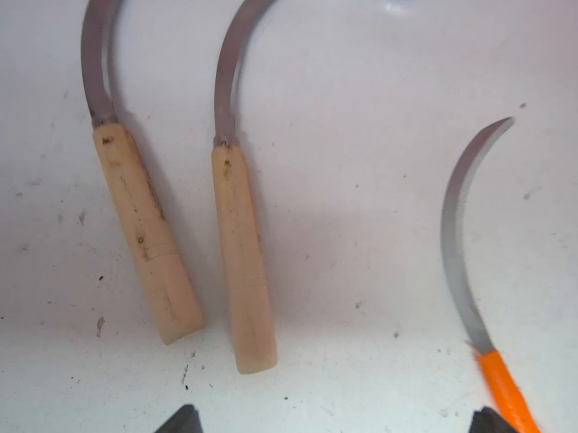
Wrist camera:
**If the wrist camera rolled 180 degrees about its lens axis, on which side of the orange handle at [508, 396] would the wooden-handled sickle at [176, 310] appear, left or right?**
right

**If this photo were printed on thin paper and viewed through the back against a light, would the orange handle at [508, 396] appear to the right or left of the wooden-handled sickle at [176, 310]?**
left

